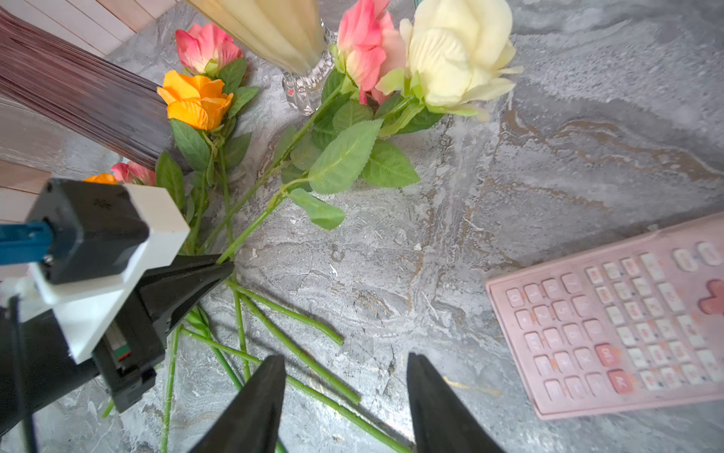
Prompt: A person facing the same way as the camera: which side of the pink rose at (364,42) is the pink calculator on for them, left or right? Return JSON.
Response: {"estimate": "right"}

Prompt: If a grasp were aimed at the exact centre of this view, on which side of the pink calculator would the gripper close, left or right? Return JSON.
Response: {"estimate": "left"}

